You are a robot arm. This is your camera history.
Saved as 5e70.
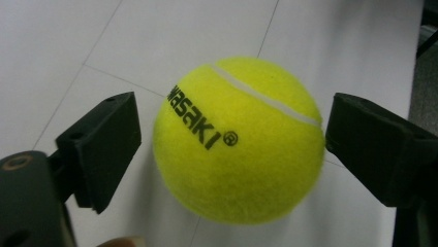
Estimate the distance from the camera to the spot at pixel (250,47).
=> The depth is 6 in.
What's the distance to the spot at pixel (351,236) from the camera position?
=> 5 in from the camera.
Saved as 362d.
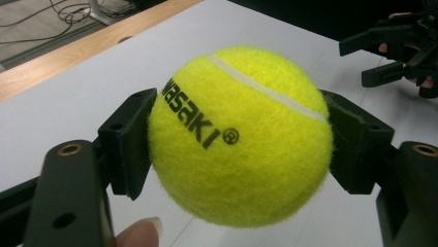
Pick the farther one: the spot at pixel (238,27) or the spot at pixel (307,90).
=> The spot at pixel (238,27) is the more distant one.
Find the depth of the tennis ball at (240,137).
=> About 2 in.
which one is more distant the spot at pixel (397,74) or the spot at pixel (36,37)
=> The spot at pixel (36,37).
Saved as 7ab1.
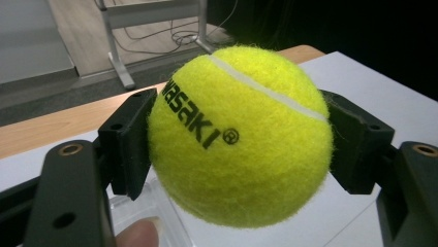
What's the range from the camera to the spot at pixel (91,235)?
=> Roughly 2 in.
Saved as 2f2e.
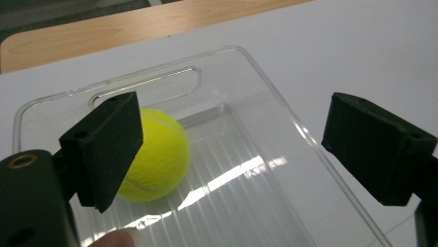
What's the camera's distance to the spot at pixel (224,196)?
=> Somewhere near 7 in.
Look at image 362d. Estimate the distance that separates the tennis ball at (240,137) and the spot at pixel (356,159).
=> Just about 2 in.
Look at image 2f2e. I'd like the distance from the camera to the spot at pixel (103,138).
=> I'd estimate 3 in.
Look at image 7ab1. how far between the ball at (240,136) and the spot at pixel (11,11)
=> approx 81 in
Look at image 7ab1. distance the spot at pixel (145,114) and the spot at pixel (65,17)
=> I'd say 121 in.
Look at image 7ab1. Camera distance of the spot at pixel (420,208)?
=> The spot at pixel (420,208) sits about 2 in away.
